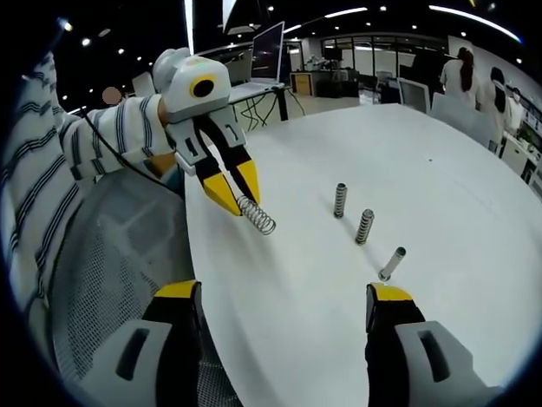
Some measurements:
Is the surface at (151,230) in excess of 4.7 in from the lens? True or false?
true
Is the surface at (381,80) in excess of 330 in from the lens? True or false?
false
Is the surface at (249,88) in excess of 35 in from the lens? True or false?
false
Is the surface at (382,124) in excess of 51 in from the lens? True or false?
false
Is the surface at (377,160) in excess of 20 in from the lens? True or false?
false
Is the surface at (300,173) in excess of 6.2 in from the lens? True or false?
true
